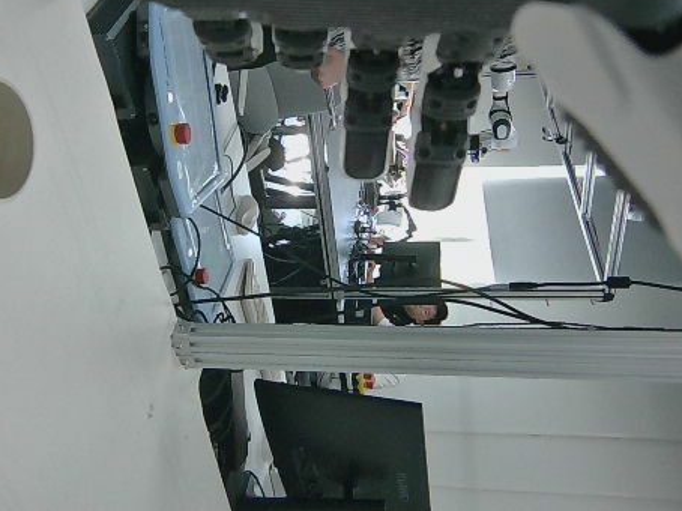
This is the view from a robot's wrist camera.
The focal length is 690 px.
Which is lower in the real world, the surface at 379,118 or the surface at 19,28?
It's the surface at 19,28.
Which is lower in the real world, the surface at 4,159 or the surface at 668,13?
The surface at 4,159 is lower.
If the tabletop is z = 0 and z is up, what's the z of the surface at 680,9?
It's 40.2 centimeters up.
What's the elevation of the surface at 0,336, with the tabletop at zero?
It's 0.0 centimeters up.
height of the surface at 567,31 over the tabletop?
Its height is 39.1 centimeters.
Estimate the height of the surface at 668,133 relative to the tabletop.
Its height is 40.2 centimeters.
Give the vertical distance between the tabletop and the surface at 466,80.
Its height is 38.3 centimeters.
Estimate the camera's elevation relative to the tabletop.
The camera is at 37.8 centimeters.
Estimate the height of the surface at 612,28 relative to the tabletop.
Its height is 39.6 centimeters.
